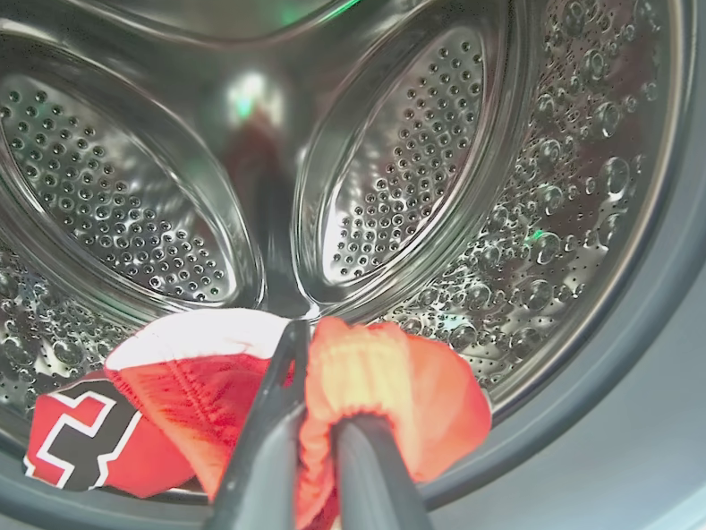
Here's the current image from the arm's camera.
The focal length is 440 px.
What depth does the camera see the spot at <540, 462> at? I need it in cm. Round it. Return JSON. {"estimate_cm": 17}
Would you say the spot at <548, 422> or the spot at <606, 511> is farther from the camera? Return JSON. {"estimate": "spot at <548, 422>"}
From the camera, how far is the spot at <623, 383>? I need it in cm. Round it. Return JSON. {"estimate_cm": 17}
